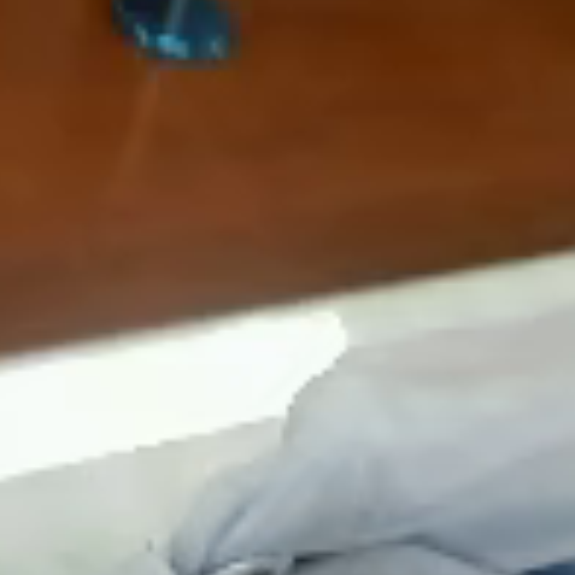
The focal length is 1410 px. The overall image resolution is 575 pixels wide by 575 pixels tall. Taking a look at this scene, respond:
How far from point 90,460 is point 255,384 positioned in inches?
5.49

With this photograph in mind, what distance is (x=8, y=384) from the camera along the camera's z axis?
87.3 cm

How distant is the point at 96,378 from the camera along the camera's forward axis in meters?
0.903

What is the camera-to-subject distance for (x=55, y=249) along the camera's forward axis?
1008mm

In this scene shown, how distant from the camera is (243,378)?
94.8 centimetres

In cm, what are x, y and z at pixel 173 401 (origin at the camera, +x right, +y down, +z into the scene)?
(-7.4, 7.4, 91.2)

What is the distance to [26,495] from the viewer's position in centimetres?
82.5

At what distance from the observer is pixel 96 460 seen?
86.0 cm

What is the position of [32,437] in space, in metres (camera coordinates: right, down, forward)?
(-0.156, 0.092, 0.854)

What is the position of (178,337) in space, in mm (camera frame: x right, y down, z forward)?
(-74, 34, 954)

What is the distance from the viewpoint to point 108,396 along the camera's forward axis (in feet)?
2.943

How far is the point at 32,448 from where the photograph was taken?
84.8cm

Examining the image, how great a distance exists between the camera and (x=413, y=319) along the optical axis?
3.432 feet
